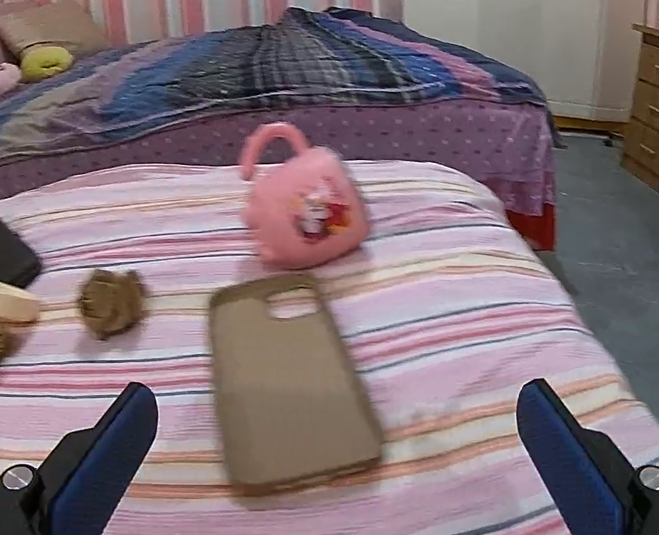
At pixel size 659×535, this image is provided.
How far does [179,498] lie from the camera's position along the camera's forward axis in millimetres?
172

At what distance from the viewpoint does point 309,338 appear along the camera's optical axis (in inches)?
10.07

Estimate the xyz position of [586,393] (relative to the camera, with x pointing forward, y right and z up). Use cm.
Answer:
(20.5, 14.0, -6.9)

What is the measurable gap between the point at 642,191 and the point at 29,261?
2.128m

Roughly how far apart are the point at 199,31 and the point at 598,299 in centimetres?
258.9

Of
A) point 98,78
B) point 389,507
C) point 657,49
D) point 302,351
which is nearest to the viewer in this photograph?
point 389,507

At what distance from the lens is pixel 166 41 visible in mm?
1979

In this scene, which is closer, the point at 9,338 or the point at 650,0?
the point at 9,338

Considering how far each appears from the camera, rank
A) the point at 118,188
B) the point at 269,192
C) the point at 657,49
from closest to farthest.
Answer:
the point at 269,192
the point at 118,188
the point at 657,49

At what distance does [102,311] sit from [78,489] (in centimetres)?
20.7

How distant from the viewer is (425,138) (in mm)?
851

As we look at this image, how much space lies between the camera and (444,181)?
41.4cm

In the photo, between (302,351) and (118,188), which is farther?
(118,188)

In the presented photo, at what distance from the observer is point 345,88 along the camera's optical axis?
32.64 inches

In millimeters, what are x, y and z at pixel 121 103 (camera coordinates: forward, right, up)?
(840, -455, 355)

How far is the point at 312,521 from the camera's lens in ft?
0.541

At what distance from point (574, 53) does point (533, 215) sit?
1820mm

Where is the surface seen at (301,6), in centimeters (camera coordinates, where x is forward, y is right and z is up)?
(237.7, -17.3, 160.7)

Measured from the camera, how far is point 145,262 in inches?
12.83

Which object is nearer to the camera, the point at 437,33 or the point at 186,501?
the point at 186,501

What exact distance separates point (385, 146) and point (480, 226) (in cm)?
54.9

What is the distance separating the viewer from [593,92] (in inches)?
84.23

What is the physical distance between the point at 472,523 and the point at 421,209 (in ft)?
0.840
